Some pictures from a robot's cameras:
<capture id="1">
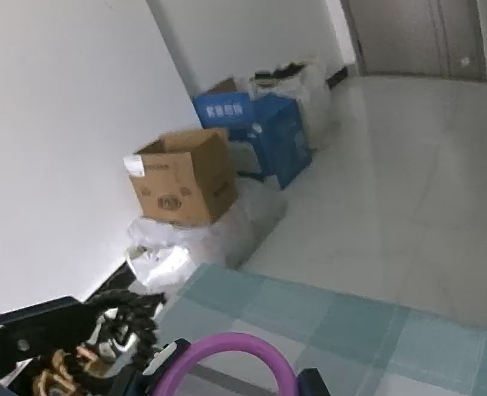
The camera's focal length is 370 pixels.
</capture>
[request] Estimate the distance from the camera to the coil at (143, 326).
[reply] Maybe 143 mm.
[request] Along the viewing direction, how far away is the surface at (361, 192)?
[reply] The depth is 1182 mm.
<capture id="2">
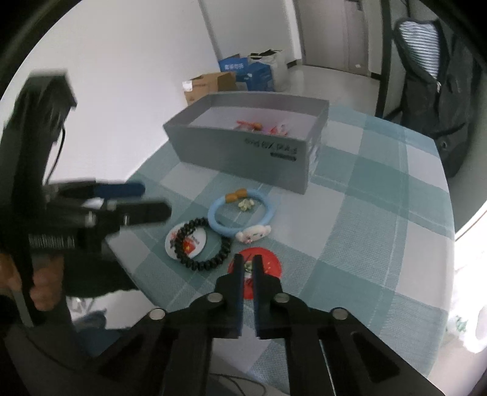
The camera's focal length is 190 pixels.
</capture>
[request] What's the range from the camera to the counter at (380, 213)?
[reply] Roughly 147 mm from the viewpoint.
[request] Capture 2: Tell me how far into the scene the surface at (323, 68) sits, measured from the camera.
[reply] The surface at (323, 68) sits about 1644 mm away.
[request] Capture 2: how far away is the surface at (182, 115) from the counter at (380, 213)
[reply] 265 mm or so.
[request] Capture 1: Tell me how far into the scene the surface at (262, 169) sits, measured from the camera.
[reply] I'd estimate 1311 mm.
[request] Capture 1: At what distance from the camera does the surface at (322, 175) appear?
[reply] Its depth is about 1342 mm.
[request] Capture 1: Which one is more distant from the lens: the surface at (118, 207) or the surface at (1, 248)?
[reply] Farther: the surface at (118, 207)
